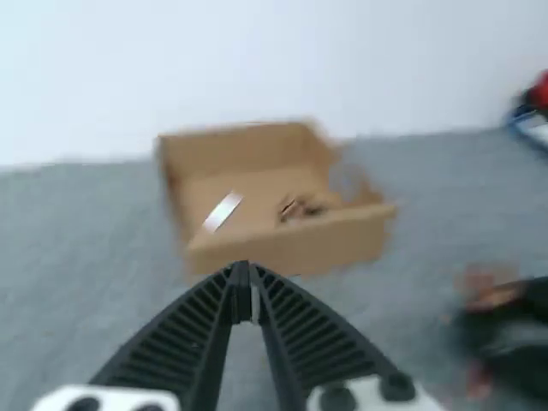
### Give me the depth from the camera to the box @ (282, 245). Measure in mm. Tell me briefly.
Estimated at 317 millimeters.

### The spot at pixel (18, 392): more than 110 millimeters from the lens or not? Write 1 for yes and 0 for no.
1

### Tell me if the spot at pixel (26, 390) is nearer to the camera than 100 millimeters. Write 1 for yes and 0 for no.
0

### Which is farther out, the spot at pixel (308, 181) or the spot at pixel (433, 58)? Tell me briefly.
The spot at pixel (433, 58), I'd say.

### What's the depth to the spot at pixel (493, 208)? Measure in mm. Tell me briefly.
It's about 457 millimeters away.

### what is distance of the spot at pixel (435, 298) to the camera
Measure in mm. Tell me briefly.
Around 342 millimeters.

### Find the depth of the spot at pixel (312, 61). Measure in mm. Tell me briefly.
Looks like 507 millimeters.

